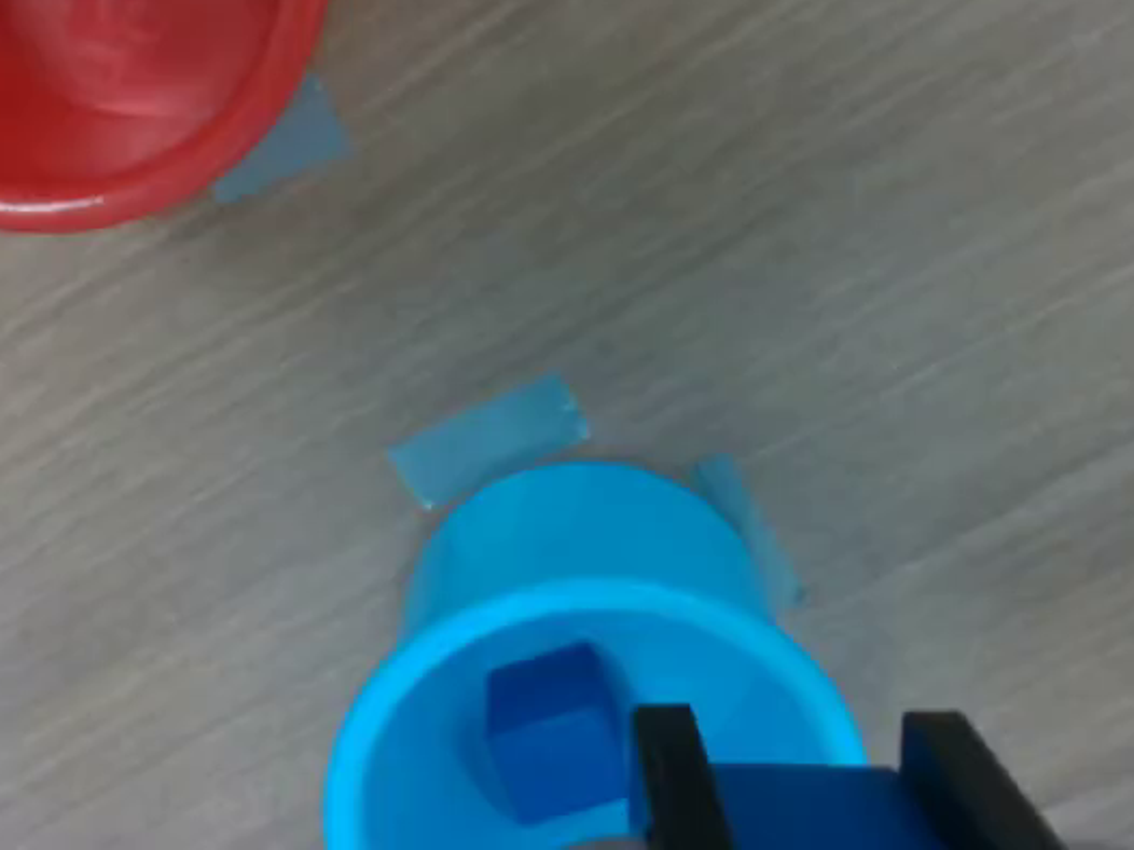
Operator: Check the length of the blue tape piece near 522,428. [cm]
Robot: 4.3 cm
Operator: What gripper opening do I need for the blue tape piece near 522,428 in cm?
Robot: 1.7 cm
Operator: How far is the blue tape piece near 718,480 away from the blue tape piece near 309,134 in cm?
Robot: 12.0 cm
